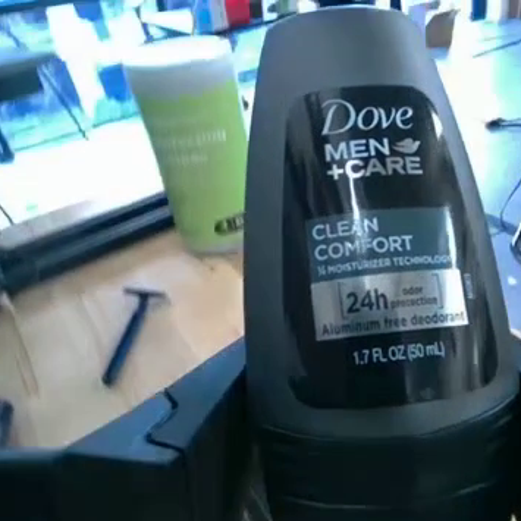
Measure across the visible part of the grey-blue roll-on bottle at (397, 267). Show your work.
Real size ≈ 4.2 cm
Opposite edges: (245, 267), (495, 267)
Size in pixels = 495 − 245 = 250 px
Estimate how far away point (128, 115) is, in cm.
320.3
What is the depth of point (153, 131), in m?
0.462
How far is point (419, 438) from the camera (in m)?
0.066
